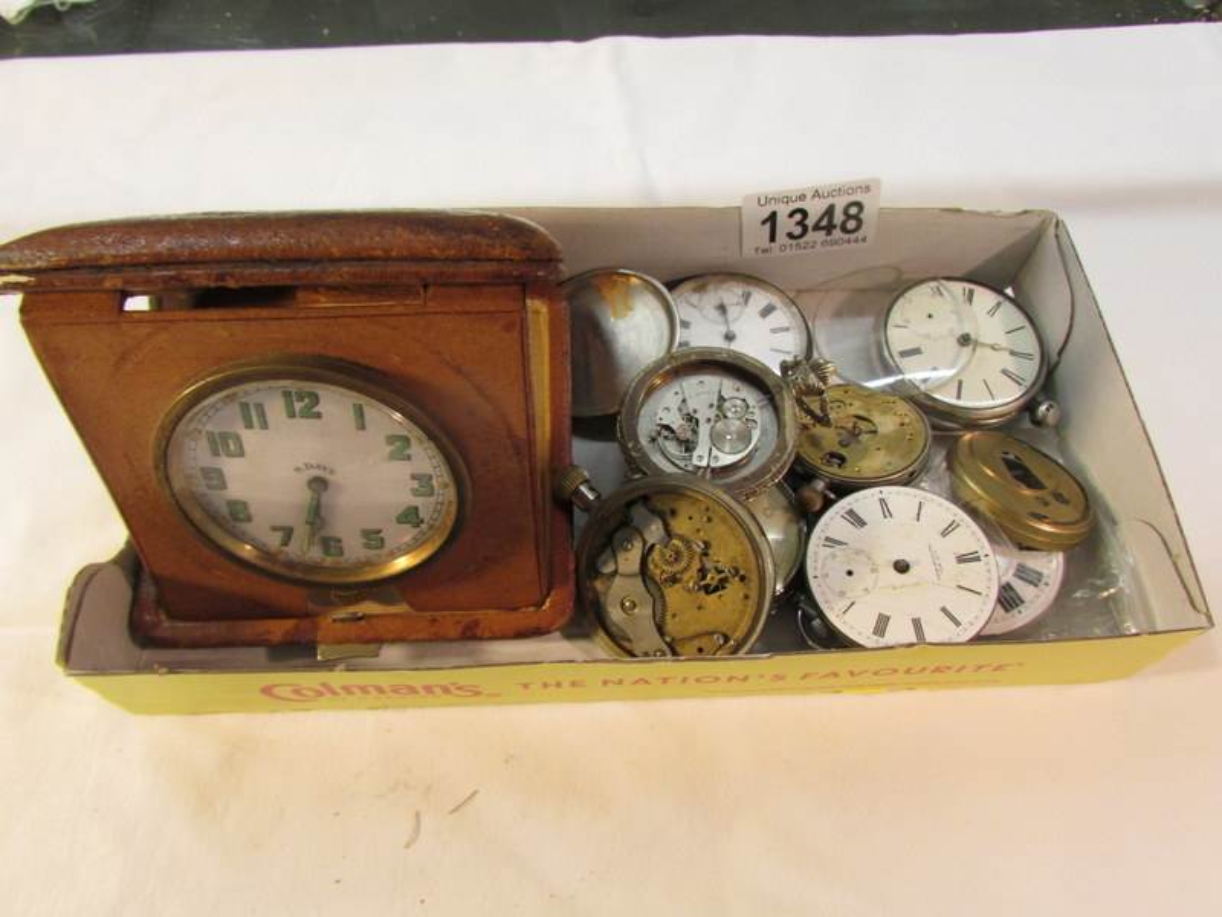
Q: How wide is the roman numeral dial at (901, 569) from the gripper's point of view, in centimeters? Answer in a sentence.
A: In reality, the roman numeral dial at (901, 569) is 4.4 cm wide.
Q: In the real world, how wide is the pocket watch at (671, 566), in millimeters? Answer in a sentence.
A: The breadth of the pocket watch at (671, 566) is about 53 mm.
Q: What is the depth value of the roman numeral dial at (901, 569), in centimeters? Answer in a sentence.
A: In camera coordinates, the roman numeral dial at (901, 569) has a depth of 34.5 cm.
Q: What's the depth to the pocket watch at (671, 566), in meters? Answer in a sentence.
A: The distance from the camera to the pocket watch at (671, 566) is 0.328 m.
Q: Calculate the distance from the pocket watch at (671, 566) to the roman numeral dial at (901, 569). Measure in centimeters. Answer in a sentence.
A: The distance from the pocket watch at (671, 566) to the roman numeral dial at (901, 569) is 5.5 cm.
